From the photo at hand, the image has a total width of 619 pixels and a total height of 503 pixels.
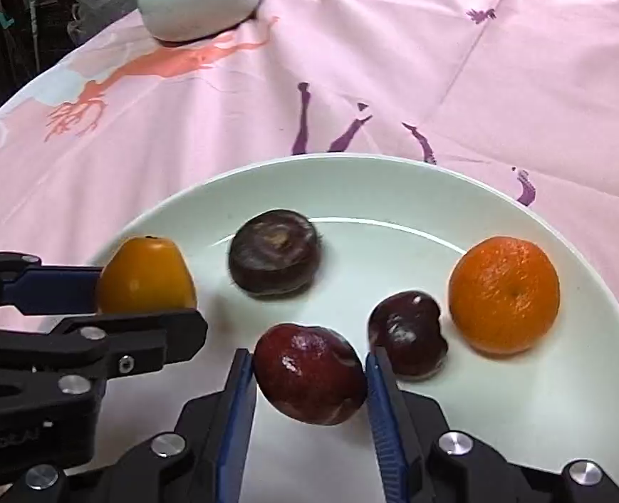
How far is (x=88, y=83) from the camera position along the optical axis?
407 mm

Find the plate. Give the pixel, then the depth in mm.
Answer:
(590,313), 146 mm

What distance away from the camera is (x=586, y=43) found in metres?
0.313

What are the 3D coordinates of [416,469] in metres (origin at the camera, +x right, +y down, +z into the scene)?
(0.019, 0.040, 0.071)

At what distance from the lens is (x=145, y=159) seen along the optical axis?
29.1 cm

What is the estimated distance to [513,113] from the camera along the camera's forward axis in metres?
0.269

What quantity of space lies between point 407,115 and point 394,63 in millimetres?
75

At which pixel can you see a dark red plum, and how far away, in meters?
[310,374], 0.107 meters

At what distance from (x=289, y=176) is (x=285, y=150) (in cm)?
7.0

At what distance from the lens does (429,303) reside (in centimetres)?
16.1

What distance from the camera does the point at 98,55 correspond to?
0.440 meters

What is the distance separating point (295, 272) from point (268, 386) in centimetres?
8.1

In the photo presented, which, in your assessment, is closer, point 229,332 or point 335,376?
point 335,376

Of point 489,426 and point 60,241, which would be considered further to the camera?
point 60,241

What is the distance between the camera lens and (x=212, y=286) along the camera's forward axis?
208mm

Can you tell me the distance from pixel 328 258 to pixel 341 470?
0.316 feet

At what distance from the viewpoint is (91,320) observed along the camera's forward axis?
11.2 cm

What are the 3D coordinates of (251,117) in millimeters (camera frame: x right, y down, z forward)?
(-42, -97, 305)

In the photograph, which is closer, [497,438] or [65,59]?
[497,438]
